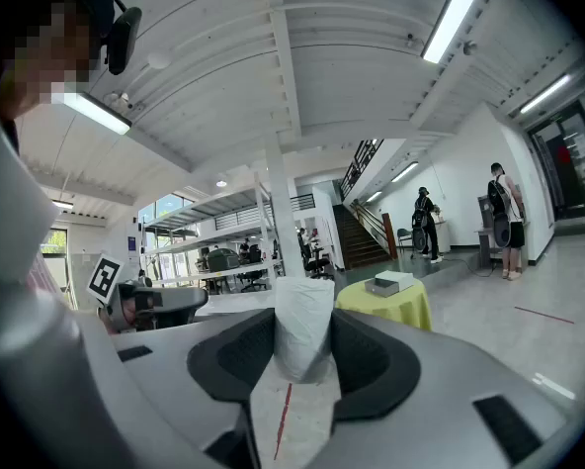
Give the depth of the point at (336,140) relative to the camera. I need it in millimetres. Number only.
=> 2111
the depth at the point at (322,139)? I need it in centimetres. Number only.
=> 205.2
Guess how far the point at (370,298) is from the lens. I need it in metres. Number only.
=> 0.833
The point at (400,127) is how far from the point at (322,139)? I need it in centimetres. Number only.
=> 144.9
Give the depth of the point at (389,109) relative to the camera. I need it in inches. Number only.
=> 64.2
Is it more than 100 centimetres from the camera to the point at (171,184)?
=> yes
